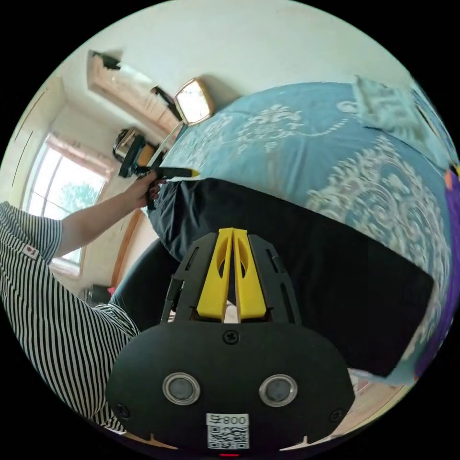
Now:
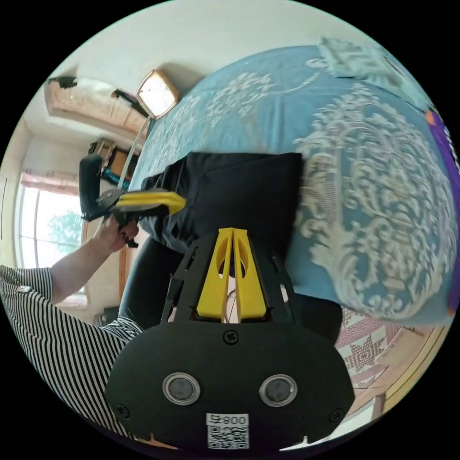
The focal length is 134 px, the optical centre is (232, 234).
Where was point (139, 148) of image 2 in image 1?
[167, 148]
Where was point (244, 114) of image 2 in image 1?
[269, 150]
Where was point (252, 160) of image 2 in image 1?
[266, 202]
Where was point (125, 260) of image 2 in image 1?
[126, 248]
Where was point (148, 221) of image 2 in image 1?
[160, 225]
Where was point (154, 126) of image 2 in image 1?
[185, 132]
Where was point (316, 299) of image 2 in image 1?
hidden
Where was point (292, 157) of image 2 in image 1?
[301, 209]
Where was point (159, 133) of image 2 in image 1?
[189, 141]
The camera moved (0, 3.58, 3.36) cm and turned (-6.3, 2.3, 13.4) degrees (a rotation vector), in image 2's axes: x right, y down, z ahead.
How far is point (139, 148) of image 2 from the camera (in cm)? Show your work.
In image 1: (167, 148)
Lens distortion: too large to triangulate
Depth ≈ 181.4 cm
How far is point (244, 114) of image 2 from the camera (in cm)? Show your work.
In image 1: (269, 150)
Lens distortion: too large to triangulate
Depth ≈ 32.0 cm
